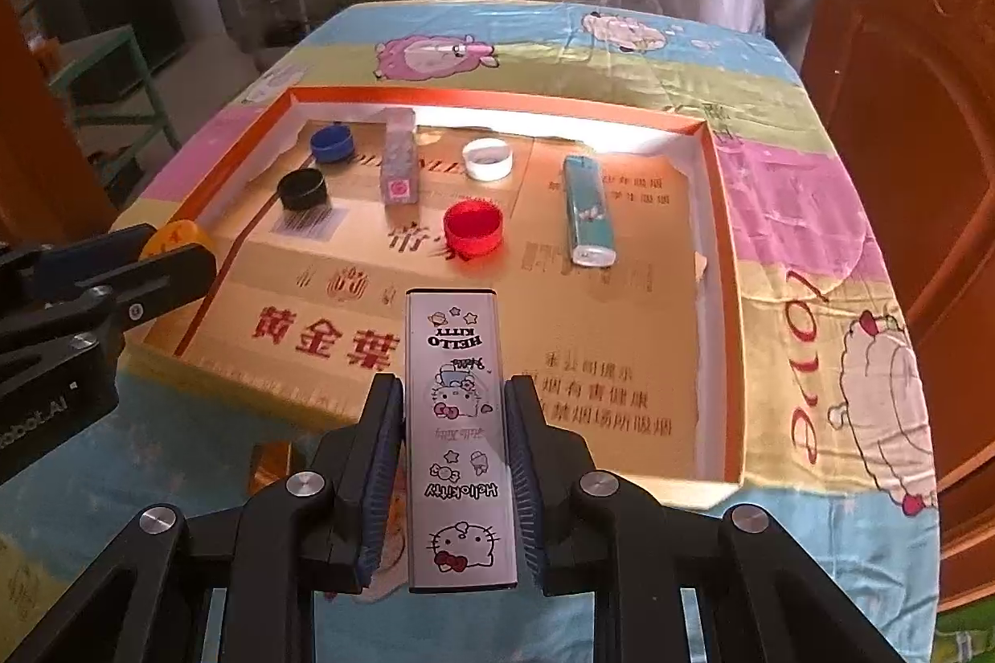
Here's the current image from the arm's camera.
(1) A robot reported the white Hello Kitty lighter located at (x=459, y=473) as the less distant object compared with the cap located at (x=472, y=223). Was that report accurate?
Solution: Yes.
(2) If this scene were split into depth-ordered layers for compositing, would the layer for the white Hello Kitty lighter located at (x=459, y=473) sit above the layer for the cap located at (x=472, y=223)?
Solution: Yes.
